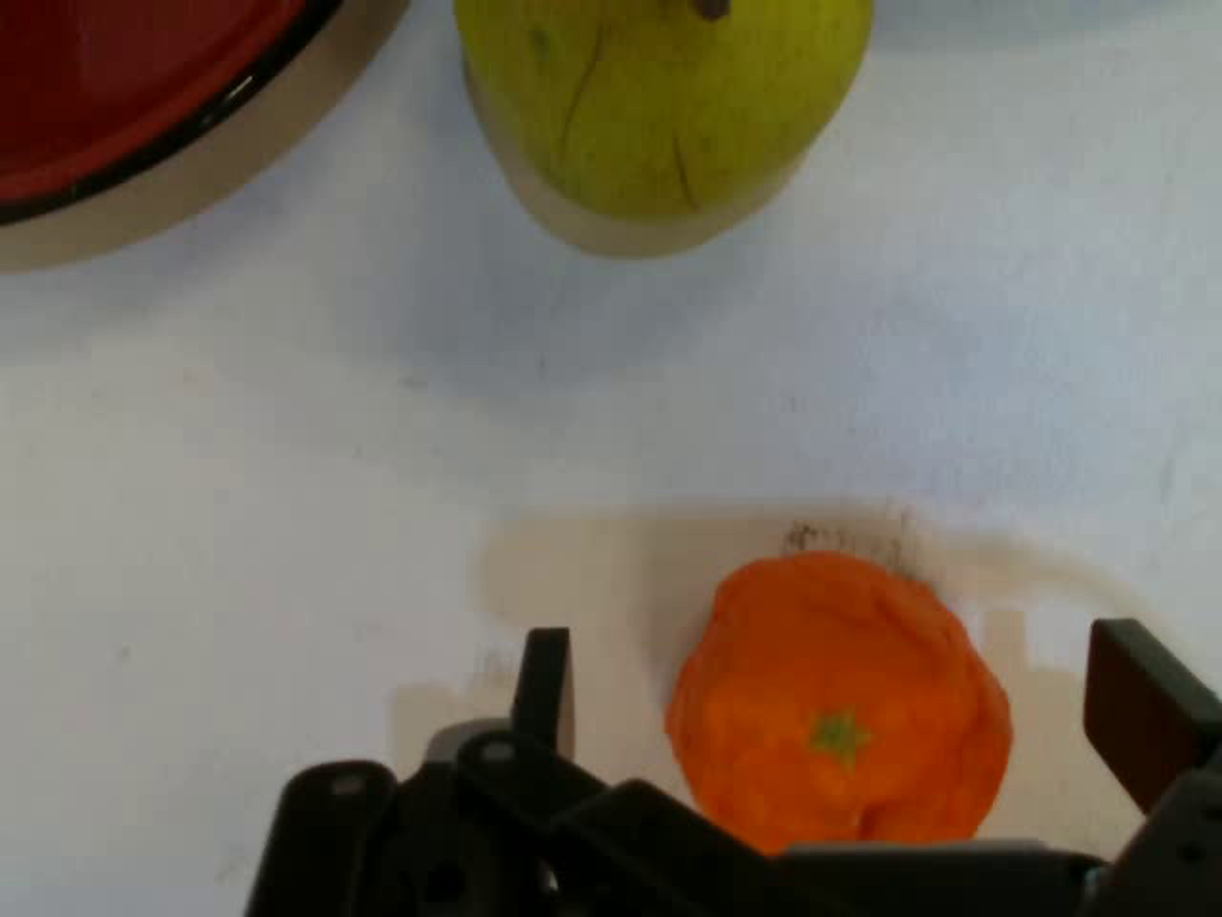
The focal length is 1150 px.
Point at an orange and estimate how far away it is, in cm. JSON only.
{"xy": [839, 700], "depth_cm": 20.4}
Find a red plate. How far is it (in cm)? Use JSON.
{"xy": [132, 85], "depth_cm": 26.0}
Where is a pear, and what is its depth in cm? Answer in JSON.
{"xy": [659, 106], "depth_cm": 18.3}
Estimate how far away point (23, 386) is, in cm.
27.3
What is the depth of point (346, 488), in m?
0.260
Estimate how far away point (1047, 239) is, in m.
0.238
